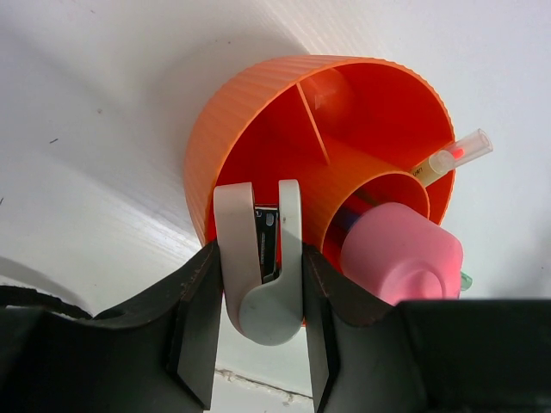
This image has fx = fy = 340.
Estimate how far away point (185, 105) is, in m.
0.210
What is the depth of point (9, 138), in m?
0.180
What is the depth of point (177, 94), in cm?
20.6
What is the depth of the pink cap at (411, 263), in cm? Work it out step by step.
Physical size ≈ 5.0 cm
Endpoints: (352, 226), (459, 293)
Size in the image = √((459 - 352)² + (293 - 226)²) = 126 px
Distance = focal length · physical size / size in the image = 340 · 5.0 / 126 = 13.5 cm
